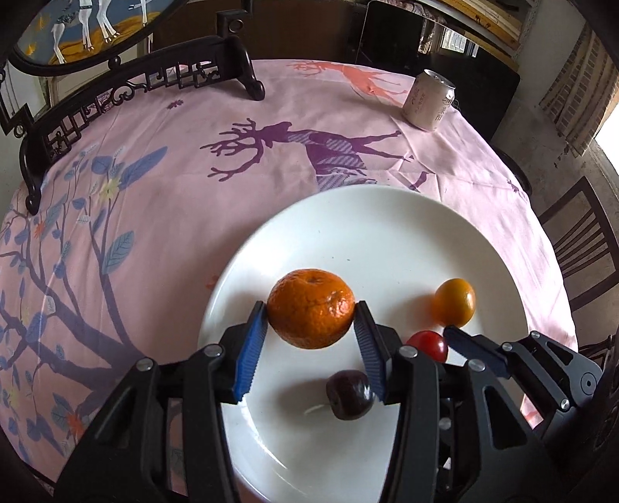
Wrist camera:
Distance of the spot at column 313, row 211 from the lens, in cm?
15.9 cm
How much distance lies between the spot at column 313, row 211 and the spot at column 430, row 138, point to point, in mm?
260 mm
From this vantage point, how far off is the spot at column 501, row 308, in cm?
15.6 cm
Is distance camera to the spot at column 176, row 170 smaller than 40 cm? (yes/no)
Yes
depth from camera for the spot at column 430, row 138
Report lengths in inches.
11.6 in
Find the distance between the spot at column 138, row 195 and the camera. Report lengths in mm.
176 mm
